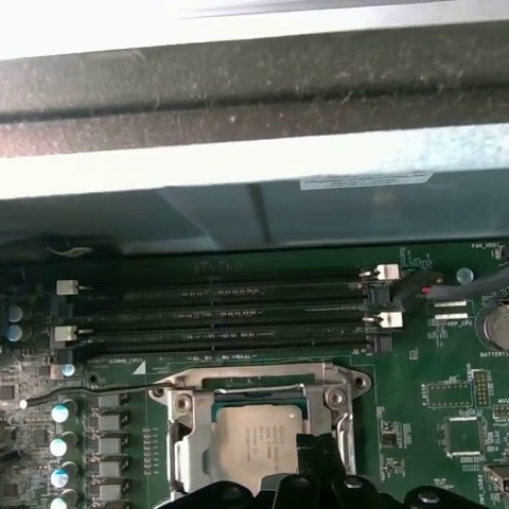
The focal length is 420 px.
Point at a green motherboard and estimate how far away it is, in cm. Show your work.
Position in the image: (456, 410)
Edges: (256, 252), (256, 473)
Span in the image = 473 - 252 = 221 px
Physical span ≈ 9.9 cm
Depth = focal length × physical span / span in the image = 420 × 9.9 / 221 = 18.8 cm
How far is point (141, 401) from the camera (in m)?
0.197
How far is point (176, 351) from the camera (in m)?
0.198
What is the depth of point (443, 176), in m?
0.094
